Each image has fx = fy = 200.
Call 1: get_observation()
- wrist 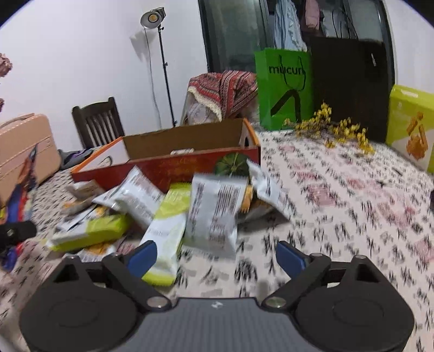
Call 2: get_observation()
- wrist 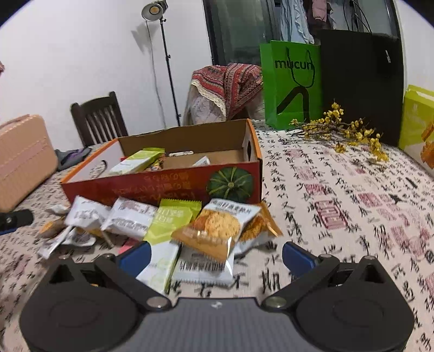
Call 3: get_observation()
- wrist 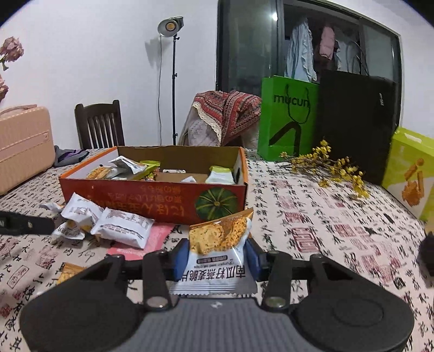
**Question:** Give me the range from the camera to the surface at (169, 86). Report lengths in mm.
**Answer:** approx. 1633mm

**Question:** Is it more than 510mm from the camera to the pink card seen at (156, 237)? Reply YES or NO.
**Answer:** NO

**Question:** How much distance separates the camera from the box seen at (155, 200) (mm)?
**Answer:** approx. 280mm

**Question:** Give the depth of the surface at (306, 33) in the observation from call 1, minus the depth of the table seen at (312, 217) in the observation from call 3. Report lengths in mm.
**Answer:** 1553mm

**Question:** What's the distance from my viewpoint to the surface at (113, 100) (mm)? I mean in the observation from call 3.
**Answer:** approx. 1117mm

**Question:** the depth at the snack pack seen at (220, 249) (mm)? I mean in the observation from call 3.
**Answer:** approx. 123mm

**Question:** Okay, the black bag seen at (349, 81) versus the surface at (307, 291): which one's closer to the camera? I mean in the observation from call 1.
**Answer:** the surface at (307, 291)

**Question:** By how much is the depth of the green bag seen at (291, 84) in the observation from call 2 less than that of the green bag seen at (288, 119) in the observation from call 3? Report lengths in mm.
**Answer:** 78mm

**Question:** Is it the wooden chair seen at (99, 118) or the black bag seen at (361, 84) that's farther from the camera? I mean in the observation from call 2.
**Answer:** the wooden chair

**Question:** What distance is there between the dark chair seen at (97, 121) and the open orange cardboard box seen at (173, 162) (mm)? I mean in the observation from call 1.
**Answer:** approx. 1037mm

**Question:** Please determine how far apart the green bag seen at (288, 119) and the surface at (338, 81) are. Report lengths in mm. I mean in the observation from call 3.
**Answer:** approx. 216mm

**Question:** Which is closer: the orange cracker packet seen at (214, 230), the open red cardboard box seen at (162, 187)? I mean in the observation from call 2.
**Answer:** the orange cracker packet

